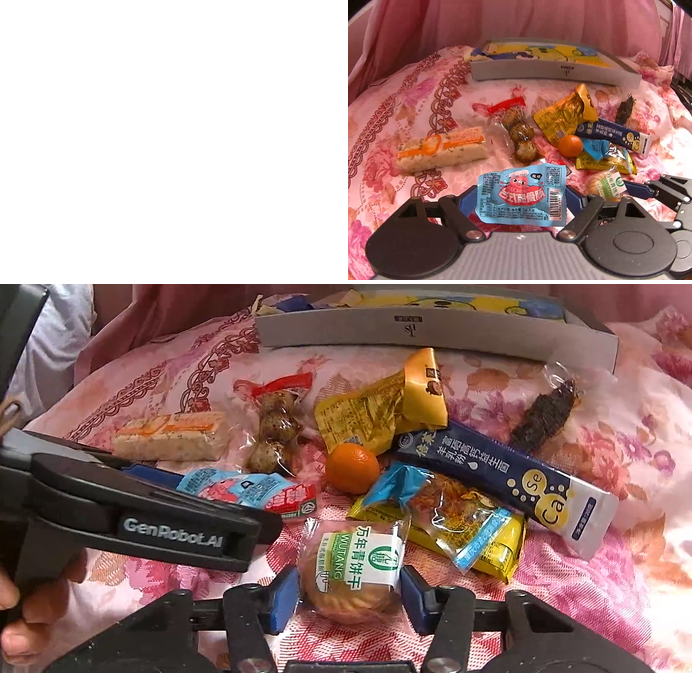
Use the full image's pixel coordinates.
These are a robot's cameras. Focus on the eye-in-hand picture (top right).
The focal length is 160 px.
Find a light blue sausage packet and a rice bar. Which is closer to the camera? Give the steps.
Light blue sausage packet: at (520, 206), depth ≈ 13.0 cm
Rice bar: at (440, 148), depth ≈ 17.8 cm
Comparison: 13.0 < 17.8
Closer to the camera: light blue sausage packet
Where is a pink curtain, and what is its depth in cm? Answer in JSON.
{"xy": [520, 21], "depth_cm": 44.4}
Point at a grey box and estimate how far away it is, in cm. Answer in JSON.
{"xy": [554, 73], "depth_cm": 25.1}
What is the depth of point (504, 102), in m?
0.235
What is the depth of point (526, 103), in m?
0.240
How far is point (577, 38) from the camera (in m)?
0.485
